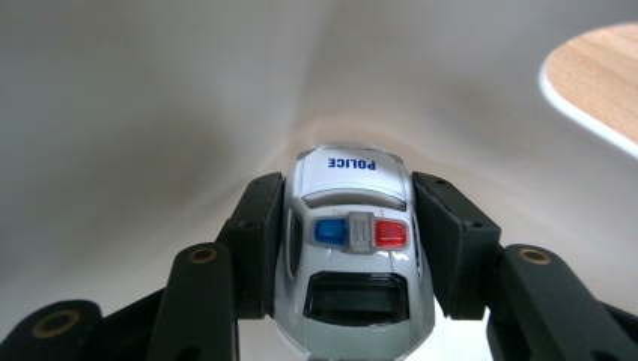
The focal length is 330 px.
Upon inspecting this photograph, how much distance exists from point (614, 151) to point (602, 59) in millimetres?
46

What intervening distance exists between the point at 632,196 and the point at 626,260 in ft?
0.098

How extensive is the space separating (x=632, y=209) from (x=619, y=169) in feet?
0.064

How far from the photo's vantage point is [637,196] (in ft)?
0.494

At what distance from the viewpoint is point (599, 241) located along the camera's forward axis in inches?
5.89

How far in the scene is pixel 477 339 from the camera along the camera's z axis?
131 millimetres

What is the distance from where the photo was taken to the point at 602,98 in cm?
15.8

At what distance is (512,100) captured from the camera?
0.156 metres

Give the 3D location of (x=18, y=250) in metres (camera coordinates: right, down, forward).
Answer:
(-0.130, 0.030, 0.141)

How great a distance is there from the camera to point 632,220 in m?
0.150

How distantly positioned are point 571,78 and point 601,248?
8.2 cm

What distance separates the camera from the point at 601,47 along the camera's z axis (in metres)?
0.160

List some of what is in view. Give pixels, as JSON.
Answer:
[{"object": "glossy white toy police car", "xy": [351, 254]}]

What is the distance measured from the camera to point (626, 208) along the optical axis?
150mm

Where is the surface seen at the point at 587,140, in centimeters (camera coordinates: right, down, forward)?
(12.9, -1.9, 15.4)
